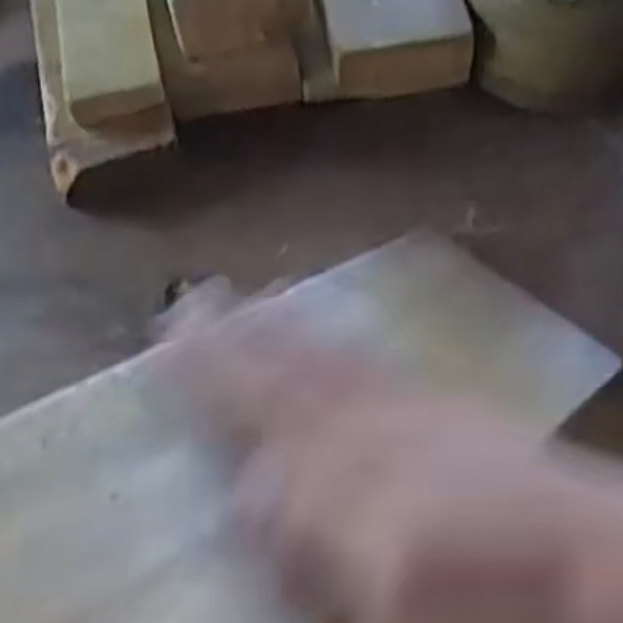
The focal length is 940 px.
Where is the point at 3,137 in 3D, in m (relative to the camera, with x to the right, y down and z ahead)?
(-0.148, -0.084, 0.462)

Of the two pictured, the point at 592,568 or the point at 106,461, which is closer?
the point at 592,568

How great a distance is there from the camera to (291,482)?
25.4 centimetres

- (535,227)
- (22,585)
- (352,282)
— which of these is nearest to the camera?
(22,585)

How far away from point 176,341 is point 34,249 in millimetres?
153

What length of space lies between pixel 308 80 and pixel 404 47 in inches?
1.98

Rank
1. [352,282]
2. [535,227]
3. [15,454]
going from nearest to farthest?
[15,454], [352,282], [535,227]

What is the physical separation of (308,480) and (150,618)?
0.054m

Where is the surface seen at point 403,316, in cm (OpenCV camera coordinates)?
(3.5, 0.2, 35.4)

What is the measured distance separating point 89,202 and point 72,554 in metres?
0.237

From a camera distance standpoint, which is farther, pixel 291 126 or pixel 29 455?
pixel 291 126

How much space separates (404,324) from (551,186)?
0.138 meters

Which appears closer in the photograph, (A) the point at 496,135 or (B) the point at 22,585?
(B) the point at 22,585

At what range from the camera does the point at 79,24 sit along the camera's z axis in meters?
0.447

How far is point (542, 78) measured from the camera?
0.434 metres

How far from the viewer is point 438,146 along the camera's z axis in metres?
0.449

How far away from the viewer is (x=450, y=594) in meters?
0.229

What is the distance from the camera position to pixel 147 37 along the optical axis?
1.457 ft

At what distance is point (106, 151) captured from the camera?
430 millimetres

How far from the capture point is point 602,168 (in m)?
0.443

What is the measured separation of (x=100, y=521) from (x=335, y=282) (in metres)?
0.150

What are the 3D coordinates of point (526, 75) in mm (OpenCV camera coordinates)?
(100, -110, 437)

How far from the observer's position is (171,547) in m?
0.242
